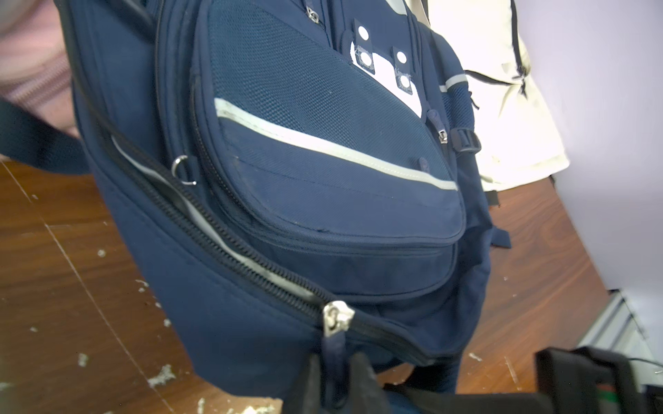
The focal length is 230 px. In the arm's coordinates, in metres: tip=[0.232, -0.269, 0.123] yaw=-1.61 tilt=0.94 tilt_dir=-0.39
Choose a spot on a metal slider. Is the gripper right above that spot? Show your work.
Metal slider: pixel (336, 316)
Spot straight below the gripper: (330, 344)
Error right in the image ~ -0.003 m
Error up in the image ~ 0.010 m
Image right, in the arm's axes = (cos(yaw), sin(yaw)) = (cos(-1.61), sin(-1.61)) = (-0.039, -0.999)
Image up, in the arm's axes = (-sin(yaw), cos(yaw)) = (0.999, -0.039)
Move = error right * image right + error up * image up = -0.003 * (-0.039, -0.999) + 0.010 * (0.999, -0.039) = (0.010, 0.003) m
Target = tip + move = (0.232, -0.269) + (0.010, 0.003) = (0.242, -0.266) m
Length of the move = sqrt(0.010**2 + 0.003**2) = 0.010 m
Lined up (within 0.02 m)? 0.010 < 0.02, so yes
